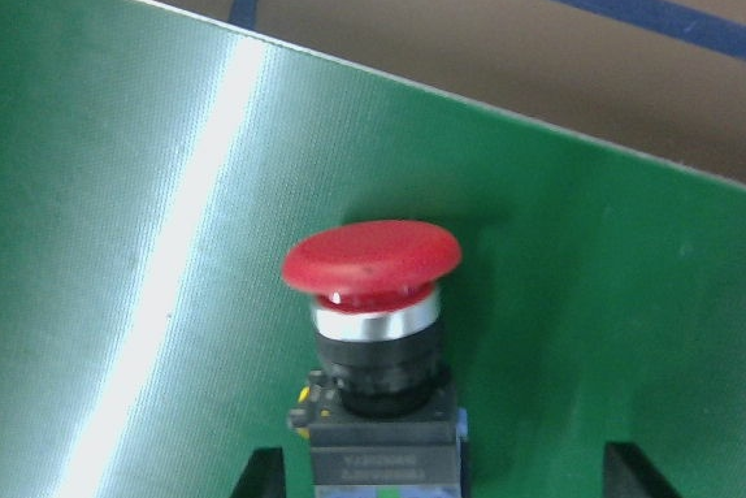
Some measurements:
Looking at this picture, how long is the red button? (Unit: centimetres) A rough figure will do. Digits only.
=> 4
